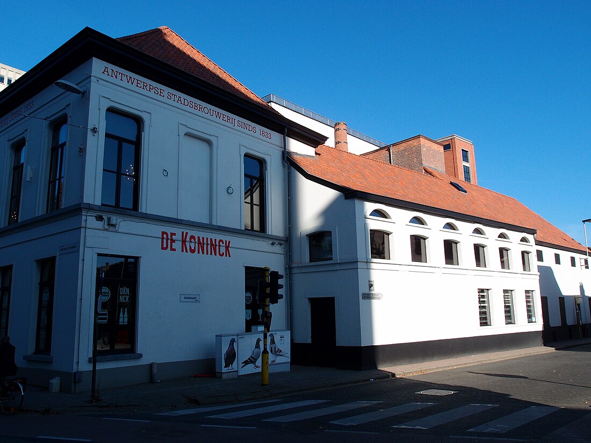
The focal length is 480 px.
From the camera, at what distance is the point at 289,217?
20.0m

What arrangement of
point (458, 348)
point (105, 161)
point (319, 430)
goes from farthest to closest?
point (458, 348)
point (105, 161)
point (319, 430)

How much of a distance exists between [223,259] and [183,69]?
6.98 m

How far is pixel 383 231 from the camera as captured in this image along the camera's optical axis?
1905cm

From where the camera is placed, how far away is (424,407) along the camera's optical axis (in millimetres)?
9914

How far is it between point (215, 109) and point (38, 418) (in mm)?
11550

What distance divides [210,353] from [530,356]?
49.2 ft

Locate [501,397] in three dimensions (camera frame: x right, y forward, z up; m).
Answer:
(4.73, 11.13, -4.04)

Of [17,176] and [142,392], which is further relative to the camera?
[17,176]

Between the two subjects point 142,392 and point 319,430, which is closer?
point 319,430

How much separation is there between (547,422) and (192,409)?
7078 millimetres

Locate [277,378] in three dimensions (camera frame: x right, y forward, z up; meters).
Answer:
(-0.55, 14.78, -4.81)

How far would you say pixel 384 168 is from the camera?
2658 centimetres

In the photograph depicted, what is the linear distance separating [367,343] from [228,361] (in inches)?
204

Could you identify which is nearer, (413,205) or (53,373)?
(53,373)

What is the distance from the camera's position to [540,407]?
32.0 ft

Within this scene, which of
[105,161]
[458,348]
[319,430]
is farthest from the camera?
[458,348]

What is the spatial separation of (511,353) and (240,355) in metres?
14.6

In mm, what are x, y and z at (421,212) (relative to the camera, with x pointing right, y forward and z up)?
(5465, 20984, 373)

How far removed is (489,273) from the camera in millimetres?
24203

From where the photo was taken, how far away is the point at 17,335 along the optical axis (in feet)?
49.6

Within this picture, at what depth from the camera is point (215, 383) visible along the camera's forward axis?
1378 cm

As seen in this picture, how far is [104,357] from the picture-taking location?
1311 centimetres
